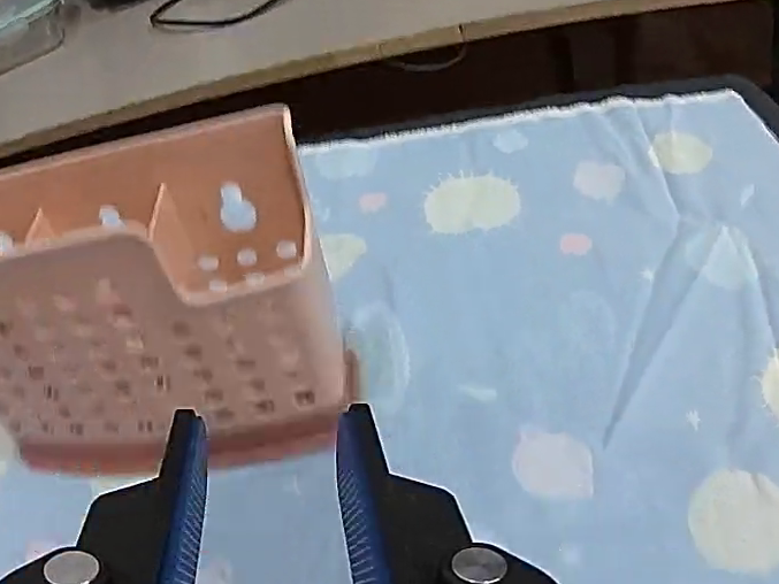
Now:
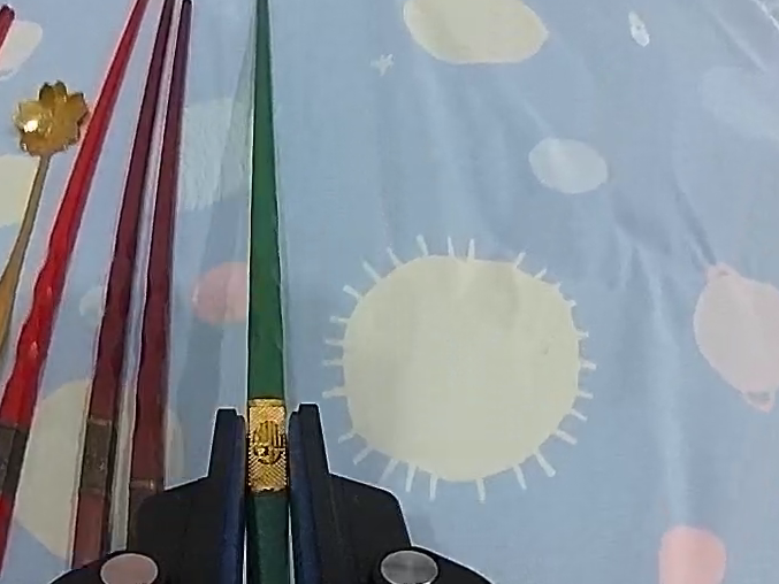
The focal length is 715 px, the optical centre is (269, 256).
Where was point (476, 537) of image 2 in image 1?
out of view
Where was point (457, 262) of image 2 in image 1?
out of view
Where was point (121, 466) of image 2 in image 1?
out of view
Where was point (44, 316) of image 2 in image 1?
out of view
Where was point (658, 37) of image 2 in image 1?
out of view
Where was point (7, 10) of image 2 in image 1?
out of view
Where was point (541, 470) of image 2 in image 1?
out of view
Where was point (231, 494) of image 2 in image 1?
on the gripper
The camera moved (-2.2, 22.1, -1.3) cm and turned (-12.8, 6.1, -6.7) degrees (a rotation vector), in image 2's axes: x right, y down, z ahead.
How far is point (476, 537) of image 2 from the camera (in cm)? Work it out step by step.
Same point in image 1: out of view, so can't triangulate
Depth ≈ 14.3 cm
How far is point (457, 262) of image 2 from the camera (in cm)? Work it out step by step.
Same point in image 1: out of view, so can't triangulate
Depth ≈ 18.6 cm
